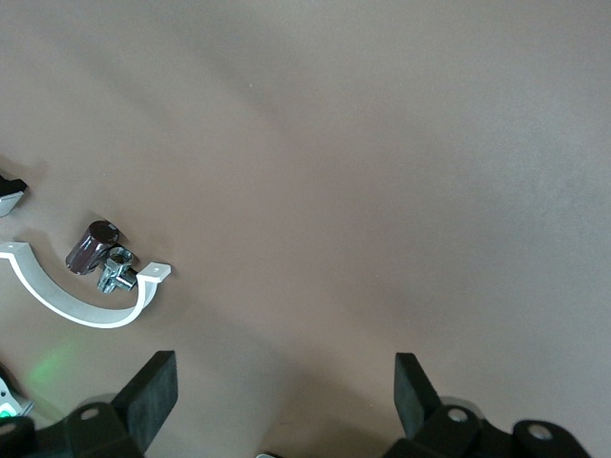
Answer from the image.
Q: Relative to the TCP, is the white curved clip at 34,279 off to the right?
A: no
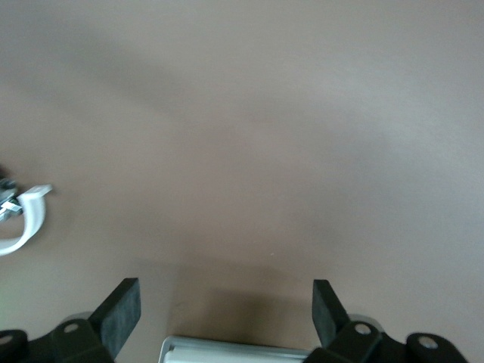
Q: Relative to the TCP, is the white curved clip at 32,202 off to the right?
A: no
